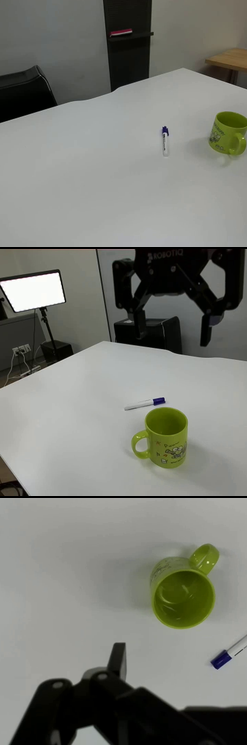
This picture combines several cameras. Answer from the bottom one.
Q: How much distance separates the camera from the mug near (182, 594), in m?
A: I'd estimate 0.419 m.
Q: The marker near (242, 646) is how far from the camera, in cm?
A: Close to 44.5 cm.
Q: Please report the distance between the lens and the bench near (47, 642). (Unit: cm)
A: 48.6 cm.
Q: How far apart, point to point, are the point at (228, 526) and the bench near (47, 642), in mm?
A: About 372 mm, straight-line.
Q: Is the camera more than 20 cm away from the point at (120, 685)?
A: No.
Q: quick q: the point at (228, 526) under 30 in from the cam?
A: Yes.
